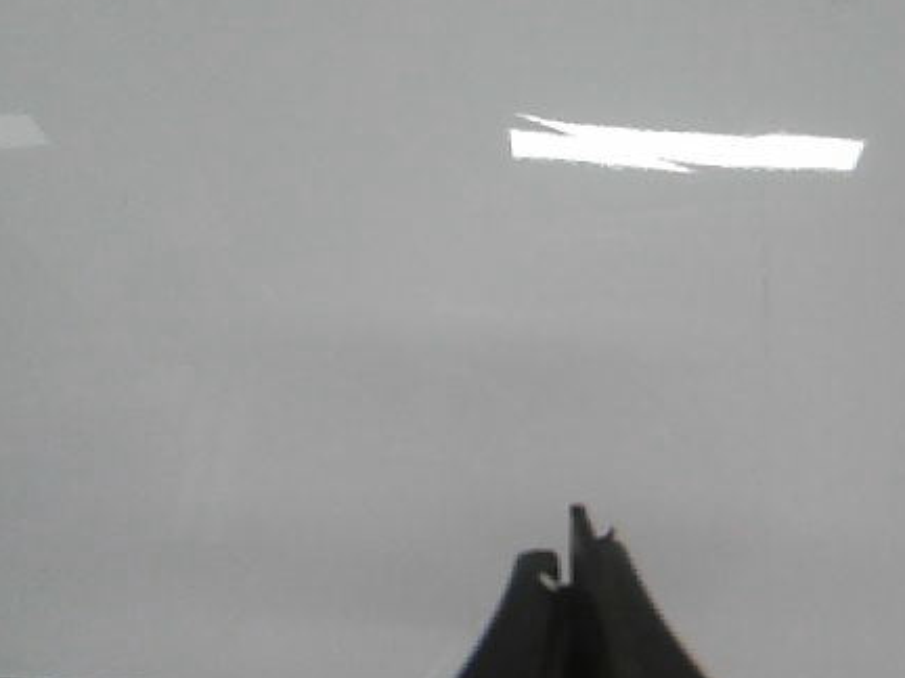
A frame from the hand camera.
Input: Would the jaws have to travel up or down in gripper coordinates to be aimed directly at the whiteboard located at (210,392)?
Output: down
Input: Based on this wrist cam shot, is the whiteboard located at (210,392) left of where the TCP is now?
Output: Yes
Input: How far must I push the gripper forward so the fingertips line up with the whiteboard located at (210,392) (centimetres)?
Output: 23
